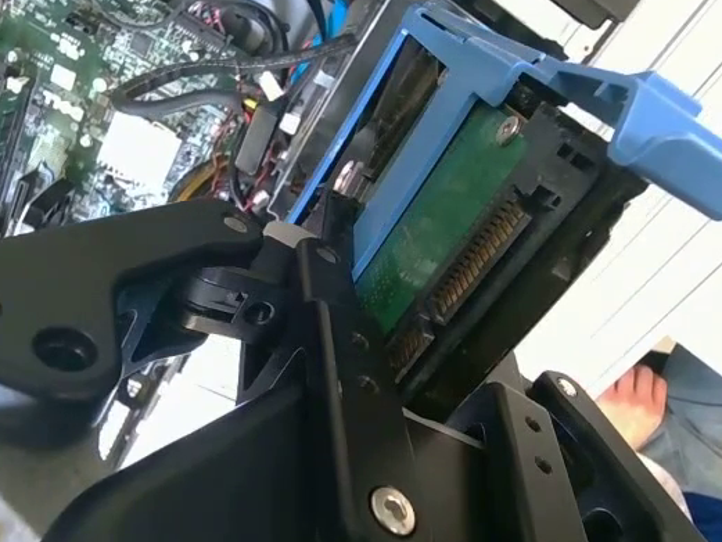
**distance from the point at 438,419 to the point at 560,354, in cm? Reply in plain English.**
Straight-line distance, the point at 438,419 to the point at 560,354: 41.2 cm.

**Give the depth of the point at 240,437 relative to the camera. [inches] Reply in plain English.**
The range from the camera to the point at 240,437 is 2.9 in.

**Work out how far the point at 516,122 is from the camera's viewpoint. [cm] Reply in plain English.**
The camera sees the point at 516,122 at a depth of 10.2 cm.

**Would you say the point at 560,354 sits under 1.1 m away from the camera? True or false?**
True.

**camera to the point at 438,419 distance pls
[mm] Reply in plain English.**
Looking through the camera, the point at 438,419 is about 111 mm away.

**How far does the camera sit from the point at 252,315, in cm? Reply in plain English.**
The z-distance from the camera to the point at 252,315 is 10.9 cm.

